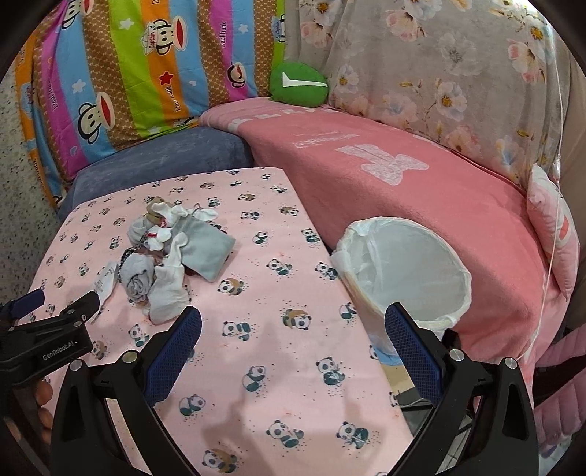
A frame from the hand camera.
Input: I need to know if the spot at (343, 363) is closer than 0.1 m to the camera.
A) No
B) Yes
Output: A
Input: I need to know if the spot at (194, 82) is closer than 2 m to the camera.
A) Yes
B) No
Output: A
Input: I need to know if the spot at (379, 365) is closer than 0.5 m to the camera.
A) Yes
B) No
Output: A
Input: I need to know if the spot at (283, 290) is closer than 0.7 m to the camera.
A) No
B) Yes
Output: B
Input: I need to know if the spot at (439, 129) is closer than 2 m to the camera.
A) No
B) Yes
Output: B
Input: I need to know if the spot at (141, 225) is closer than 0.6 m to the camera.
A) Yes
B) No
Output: A
